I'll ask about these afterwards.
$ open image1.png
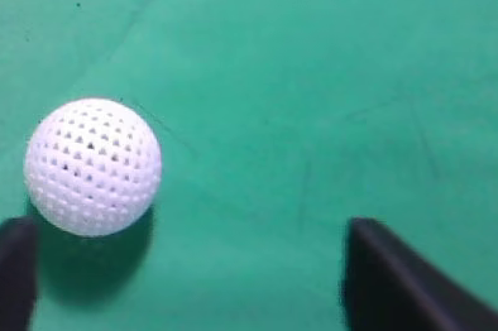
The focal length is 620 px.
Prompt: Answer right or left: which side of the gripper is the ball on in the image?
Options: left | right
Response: left

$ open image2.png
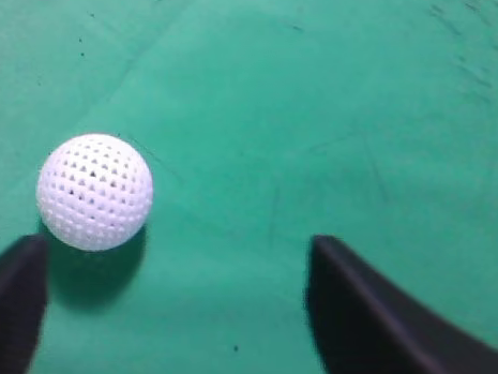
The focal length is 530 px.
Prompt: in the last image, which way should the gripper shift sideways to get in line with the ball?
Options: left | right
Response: left

